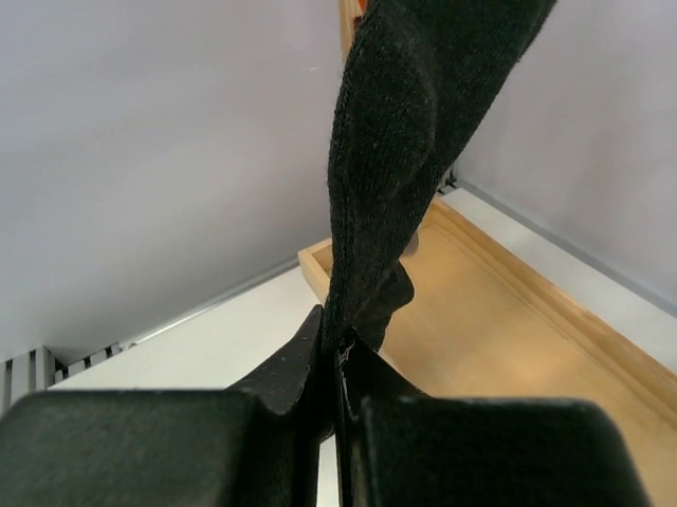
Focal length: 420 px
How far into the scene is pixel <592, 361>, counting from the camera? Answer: Approx. 18.2 in
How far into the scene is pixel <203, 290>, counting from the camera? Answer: Approx. 26.3 in
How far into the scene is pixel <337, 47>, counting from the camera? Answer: Approx. 22.2 in
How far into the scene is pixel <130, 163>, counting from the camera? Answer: Approx. 20.0 in
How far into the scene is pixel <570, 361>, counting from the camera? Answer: Approx. 18.4 in
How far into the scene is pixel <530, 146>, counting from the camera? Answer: Approx. 24.4 in
